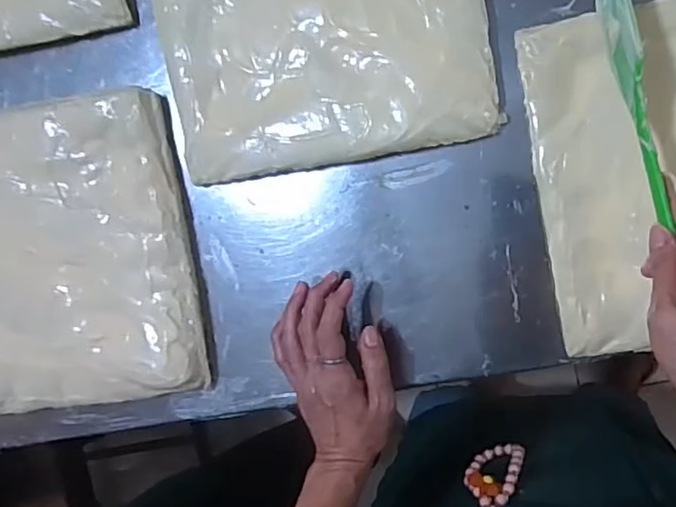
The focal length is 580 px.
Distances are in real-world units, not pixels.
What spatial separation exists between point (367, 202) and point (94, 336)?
249mm

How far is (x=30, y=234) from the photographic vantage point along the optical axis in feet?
1.721

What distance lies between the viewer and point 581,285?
416mm

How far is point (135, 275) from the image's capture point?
0.509m

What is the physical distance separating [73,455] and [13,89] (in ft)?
2.108

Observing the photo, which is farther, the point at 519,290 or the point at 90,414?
the point at 90,414

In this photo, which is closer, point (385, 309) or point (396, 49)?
point (396, 49)

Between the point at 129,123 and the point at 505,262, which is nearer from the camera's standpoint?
the point at 505,262

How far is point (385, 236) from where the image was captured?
0.477 metres

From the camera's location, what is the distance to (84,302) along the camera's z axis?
52.4cm

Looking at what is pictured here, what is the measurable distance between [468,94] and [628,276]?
18.3 cm

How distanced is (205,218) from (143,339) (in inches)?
4.30

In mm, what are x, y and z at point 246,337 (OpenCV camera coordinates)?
(-71, 70, 517)

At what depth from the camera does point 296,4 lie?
0.458 meters

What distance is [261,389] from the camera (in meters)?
0.516

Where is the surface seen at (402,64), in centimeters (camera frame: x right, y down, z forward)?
(5.1, -14.3, 43.5)

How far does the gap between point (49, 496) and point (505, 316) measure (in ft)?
2.705

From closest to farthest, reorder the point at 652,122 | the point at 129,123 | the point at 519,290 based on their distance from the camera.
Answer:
the point at 652,122 → the point at 519,290 → the point at 129,123

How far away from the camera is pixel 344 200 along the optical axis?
0.485 m

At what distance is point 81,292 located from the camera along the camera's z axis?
0.523 metres

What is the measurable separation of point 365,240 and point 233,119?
0.141m

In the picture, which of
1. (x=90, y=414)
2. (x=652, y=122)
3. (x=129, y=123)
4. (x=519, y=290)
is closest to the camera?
(x=652, y=122)

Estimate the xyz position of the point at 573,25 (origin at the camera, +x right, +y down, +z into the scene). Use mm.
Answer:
(174, -169, 399)
